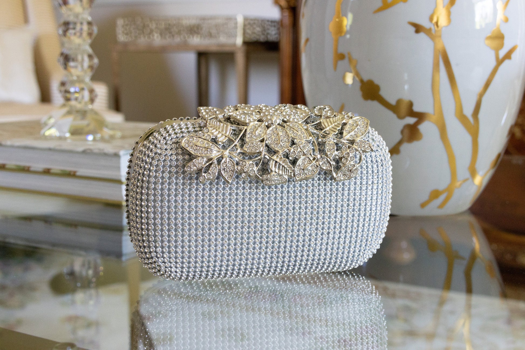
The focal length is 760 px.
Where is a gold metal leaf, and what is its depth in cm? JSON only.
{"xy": [200, 146], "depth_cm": 49.1}
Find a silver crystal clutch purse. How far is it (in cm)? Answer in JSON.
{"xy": [258, 193], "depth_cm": 50.8}
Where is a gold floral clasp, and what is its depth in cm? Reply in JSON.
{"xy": [277, 144], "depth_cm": 50.4}
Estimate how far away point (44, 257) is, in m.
0.580
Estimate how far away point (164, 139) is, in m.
0.498
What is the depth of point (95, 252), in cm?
59.7
